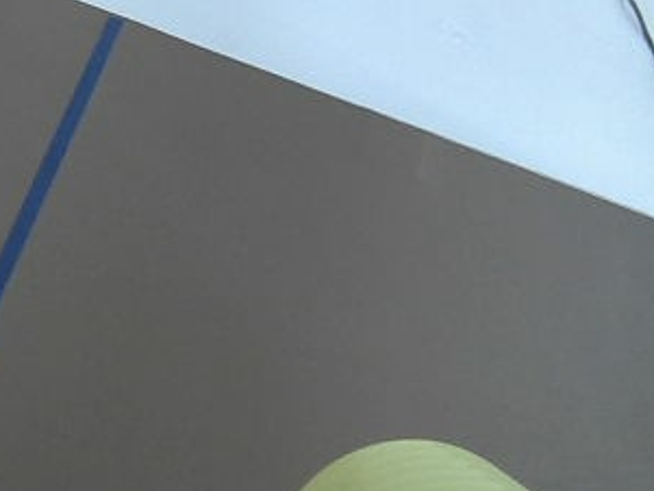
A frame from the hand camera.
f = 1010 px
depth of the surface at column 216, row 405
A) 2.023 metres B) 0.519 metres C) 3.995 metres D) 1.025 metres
B
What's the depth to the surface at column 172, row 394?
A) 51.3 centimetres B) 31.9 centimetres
A
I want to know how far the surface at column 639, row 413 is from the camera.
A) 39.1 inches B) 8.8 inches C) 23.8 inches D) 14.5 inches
C
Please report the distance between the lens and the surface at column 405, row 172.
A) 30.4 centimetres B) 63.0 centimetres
B
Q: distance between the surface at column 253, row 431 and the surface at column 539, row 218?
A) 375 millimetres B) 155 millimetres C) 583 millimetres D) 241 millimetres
D
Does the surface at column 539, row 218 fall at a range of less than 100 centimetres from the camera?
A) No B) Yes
B
